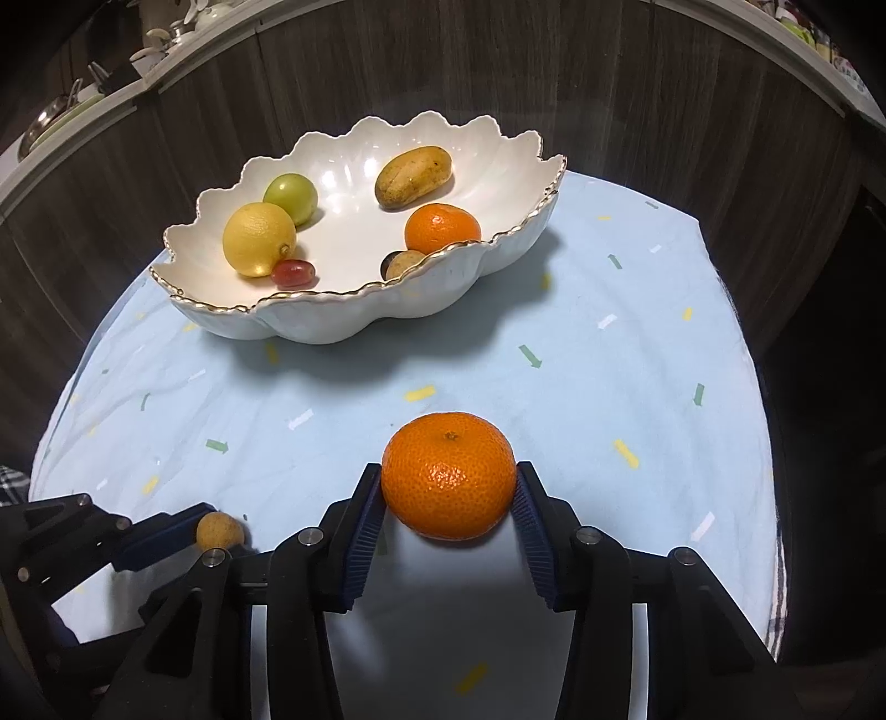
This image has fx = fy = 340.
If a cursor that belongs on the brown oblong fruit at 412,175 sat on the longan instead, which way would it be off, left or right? left
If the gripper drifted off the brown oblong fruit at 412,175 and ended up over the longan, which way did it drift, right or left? left
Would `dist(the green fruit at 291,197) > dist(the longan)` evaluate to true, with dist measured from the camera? yes
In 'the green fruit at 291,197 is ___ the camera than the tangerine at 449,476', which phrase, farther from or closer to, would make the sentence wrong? closer to
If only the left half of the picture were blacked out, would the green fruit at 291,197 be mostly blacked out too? yes
